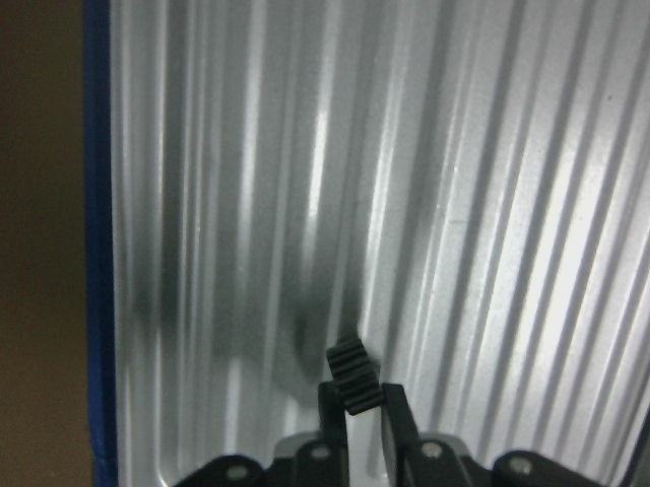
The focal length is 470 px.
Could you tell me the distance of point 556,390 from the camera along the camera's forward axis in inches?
6.62

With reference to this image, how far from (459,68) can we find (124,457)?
0.167 metres

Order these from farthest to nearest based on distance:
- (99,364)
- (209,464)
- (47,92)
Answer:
(99,364) → (47,92) → (209,464)

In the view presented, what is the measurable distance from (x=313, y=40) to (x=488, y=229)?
0.077 meters

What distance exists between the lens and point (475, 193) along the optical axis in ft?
0.477

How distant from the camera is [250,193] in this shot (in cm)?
14.1

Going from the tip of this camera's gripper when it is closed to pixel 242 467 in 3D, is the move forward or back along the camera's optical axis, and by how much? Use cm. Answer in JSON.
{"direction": "back", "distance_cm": 5.5}

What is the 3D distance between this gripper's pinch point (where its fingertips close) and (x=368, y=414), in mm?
6

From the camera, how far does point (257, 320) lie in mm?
153

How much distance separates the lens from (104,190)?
0.138 m

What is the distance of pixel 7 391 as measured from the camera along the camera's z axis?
0.156 m

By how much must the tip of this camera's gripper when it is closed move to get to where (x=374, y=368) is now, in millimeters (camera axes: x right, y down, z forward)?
(4, -15, 0)

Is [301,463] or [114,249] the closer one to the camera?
[301,463]

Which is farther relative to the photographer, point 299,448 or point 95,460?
point 95,460

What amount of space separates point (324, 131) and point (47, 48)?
0.257 ft

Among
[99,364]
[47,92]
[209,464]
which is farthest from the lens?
[99,364]

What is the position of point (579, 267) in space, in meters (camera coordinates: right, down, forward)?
(0.083, 0.008, 0.155)

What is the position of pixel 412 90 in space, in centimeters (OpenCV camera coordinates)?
(2.5, -4.4, 13.5)

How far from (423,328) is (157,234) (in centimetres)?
9.0

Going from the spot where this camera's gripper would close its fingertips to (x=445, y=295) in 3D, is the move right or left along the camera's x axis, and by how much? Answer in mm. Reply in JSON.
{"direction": "right", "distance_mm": 27}

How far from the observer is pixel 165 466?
0.165 meters

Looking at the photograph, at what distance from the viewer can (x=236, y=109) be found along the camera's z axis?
0.437 ft

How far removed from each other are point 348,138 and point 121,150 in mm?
65

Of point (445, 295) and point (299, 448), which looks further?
point (445, 295)

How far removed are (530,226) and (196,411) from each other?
12.6cm

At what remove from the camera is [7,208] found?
138 mm

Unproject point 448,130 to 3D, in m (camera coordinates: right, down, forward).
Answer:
(0.036, -0.033, 0.139)
